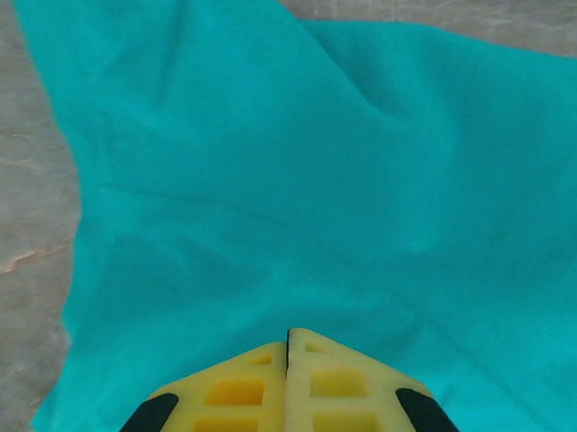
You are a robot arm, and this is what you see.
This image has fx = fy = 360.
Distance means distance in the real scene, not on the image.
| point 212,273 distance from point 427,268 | 73 millimetres |
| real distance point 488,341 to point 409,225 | 50 millimetres |
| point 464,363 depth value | 124 millimetres |
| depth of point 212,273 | 127 millimetres |
